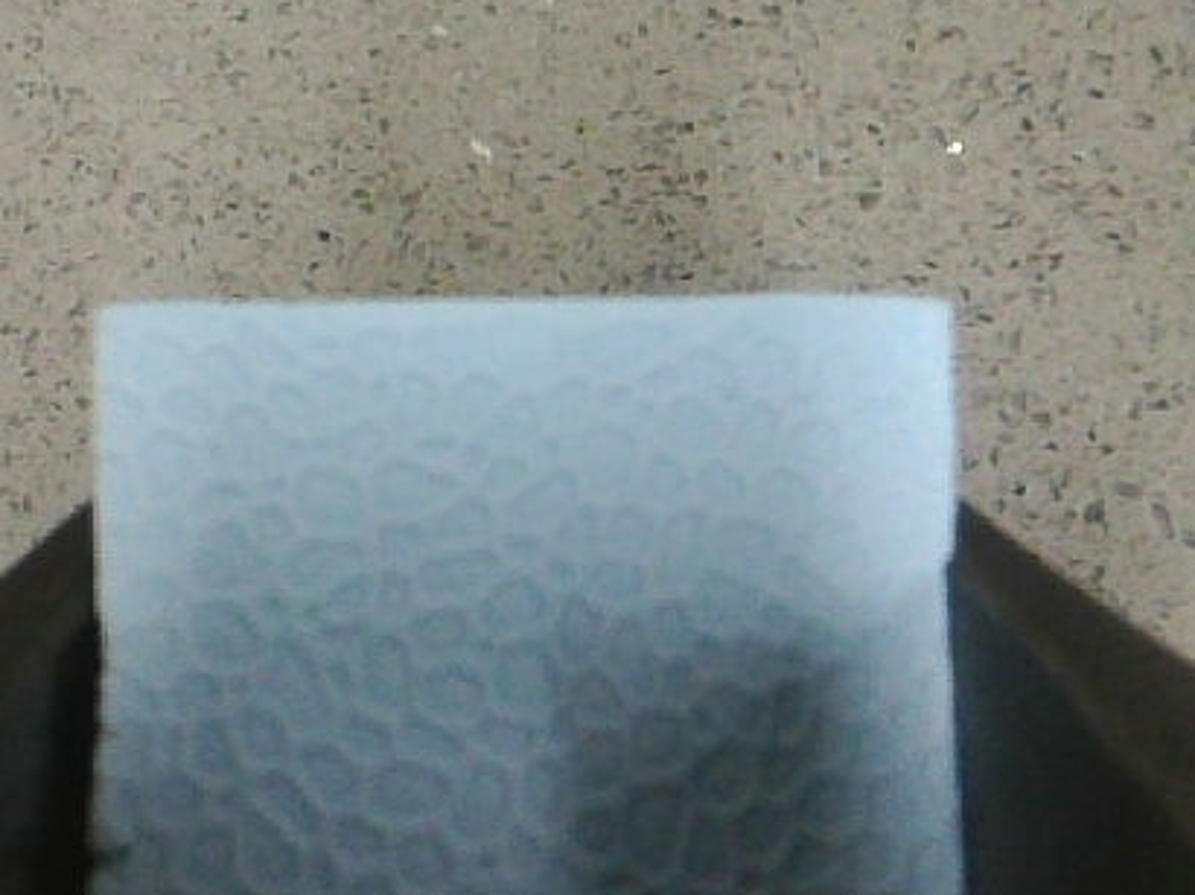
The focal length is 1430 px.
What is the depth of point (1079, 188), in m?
0.216
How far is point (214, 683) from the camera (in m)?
0.089
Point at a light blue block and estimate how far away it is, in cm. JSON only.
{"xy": [523, 613], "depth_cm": 9.0}
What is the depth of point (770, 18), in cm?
23.8
